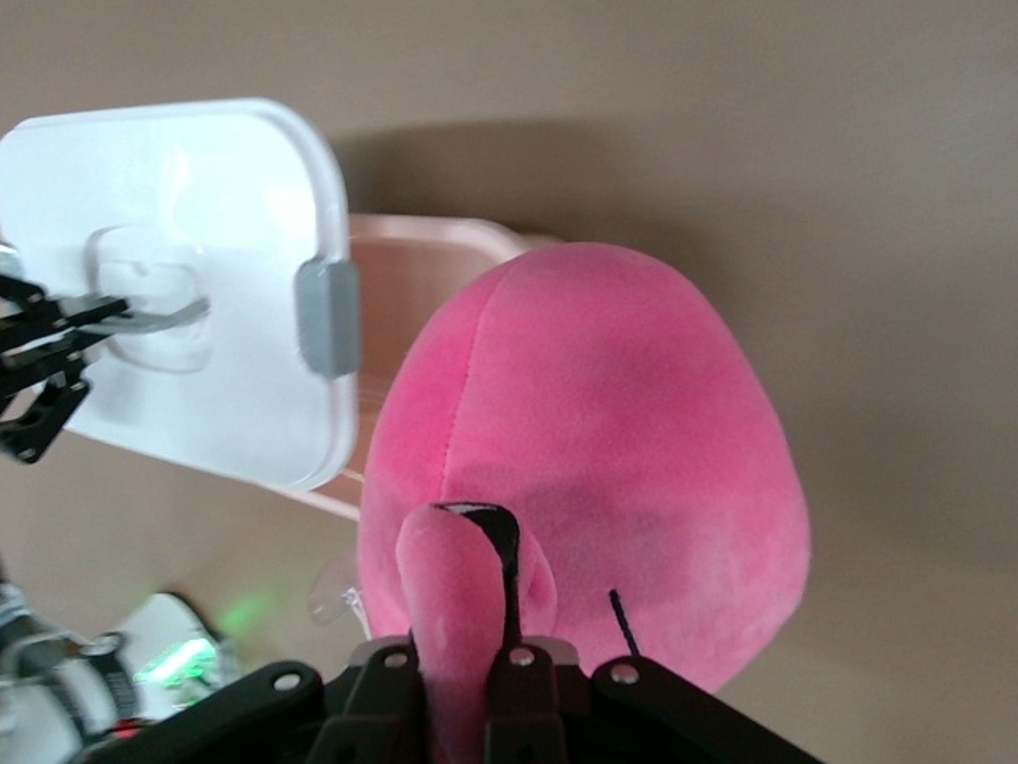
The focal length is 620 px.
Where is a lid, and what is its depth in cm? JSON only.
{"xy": [170, 207], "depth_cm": 35.6}
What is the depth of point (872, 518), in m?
0.442
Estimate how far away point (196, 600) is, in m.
0.952
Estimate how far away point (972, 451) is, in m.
0.400
